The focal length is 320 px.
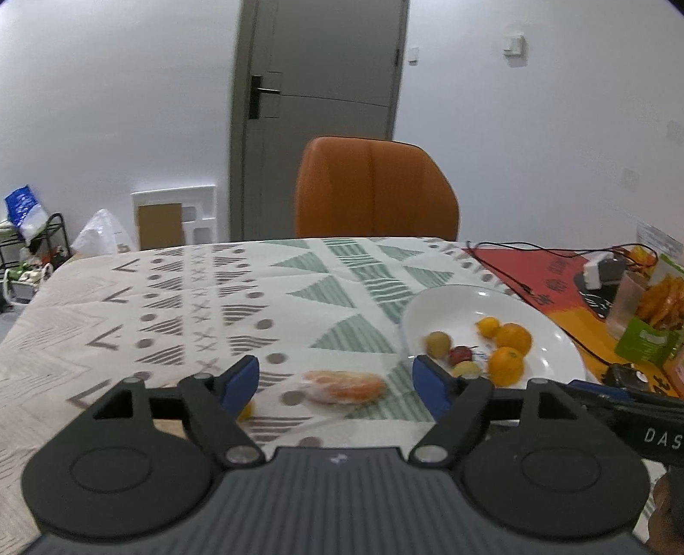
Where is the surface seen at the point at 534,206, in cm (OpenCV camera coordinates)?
(62.5, -23.3, 89.2)

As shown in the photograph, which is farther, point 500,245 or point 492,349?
point 500,245

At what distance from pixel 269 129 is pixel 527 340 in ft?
5.065

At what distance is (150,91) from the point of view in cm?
116.1

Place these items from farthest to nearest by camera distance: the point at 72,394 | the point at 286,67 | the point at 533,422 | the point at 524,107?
the point at 286,67
the point at 524,107
the point at 72,394
the point at 533,422

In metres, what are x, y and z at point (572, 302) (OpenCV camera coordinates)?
(0.411, 0.042, 0.461)

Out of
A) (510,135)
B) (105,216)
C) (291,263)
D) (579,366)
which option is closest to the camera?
(579,366)

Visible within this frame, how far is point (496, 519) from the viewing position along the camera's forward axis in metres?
0.038

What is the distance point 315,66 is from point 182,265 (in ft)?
4.715

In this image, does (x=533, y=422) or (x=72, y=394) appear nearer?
(x=533, y=422)

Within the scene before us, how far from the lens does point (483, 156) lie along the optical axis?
108.3 centimetres

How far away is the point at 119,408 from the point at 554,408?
0.430 feet

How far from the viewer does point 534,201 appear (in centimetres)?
88.7

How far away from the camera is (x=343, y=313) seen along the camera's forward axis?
349 mm

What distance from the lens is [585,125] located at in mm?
638

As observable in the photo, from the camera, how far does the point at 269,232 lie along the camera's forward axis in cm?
173.8

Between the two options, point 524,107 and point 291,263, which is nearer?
point 291,263

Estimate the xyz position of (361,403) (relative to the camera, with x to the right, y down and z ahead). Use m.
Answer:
(0.016, 0.101, 0.243)

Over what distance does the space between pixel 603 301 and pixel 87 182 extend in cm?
207.0

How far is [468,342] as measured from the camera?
32.6 cm

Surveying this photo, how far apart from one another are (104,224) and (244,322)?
4.611ft

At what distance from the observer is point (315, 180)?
2.251 feet

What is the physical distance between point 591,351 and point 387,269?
328 millimetres
